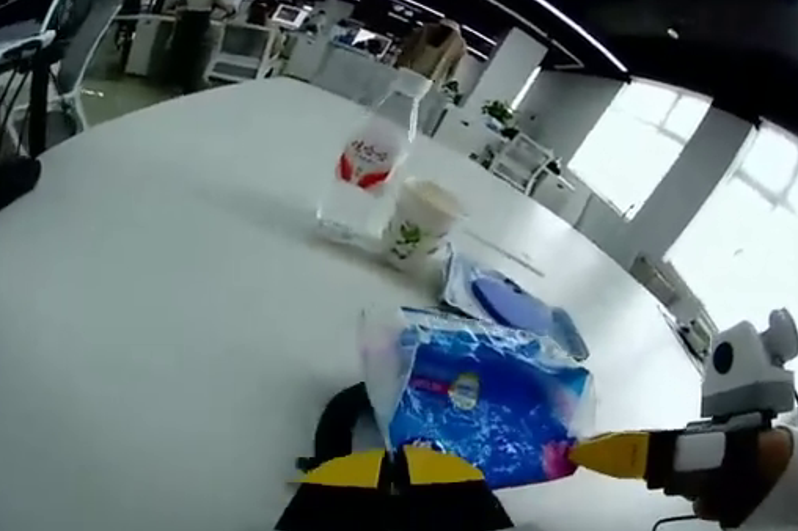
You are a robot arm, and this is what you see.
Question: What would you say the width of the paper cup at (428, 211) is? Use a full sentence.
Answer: The paper cup at (428, 211) has a width of 5.5 cm.

